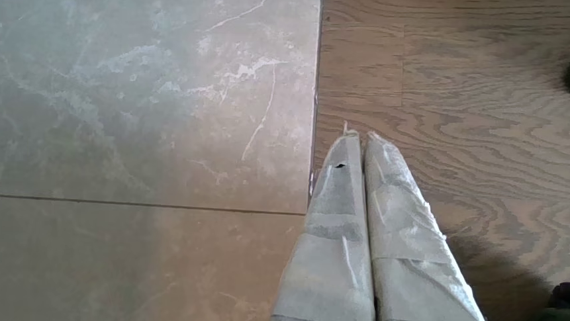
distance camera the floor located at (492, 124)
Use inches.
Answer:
Roughly 24.5 inches
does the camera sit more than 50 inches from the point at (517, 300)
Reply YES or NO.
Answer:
NO
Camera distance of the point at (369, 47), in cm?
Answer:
Roughly 66.0 centimetres
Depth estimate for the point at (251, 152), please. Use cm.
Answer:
Roughly 65.7 centimetres
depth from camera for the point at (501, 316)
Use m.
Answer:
Roughly 0.593 metres
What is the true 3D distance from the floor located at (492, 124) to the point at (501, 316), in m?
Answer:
Roughly 0.286 metres
